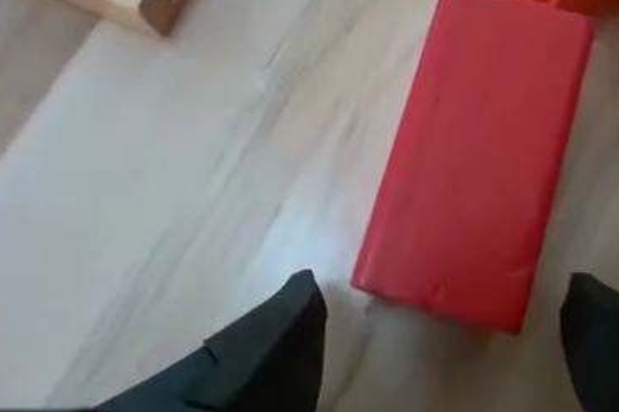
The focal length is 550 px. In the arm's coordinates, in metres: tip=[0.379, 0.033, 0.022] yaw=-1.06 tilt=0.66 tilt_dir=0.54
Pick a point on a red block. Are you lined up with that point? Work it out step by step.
Red block: pixel (473, 153)
Spot straight below the gripper: (440, 303)
Offset right in the image ≈ 0.005 m
Offset up in the image ≈ 0.023 m
Image right, in the arm's axes = (cos(yaw), sin(yaw)) = (cos(-1.06), sin(-1.06)) = (0.489, -0.872)
Image up, in the arm's axes = (-sin(yaw), cos(yaw)) = (0.872, 0.489)
Move = offset right × image right + offset up × image up = 0.005 × (0.489, -0.872) + 0.023 × (0.872, 0.489) = (0.023, 0.007) m
Goal = tip + move = (0.379, 0.033) + (0.023, 0.007) = (0.402, 0.040) m
Distance to move = √(0.023² + 0.007²) = 0.024 m
Lined up (within 0.02 m)? 0.024 ≥ 0.02, so no
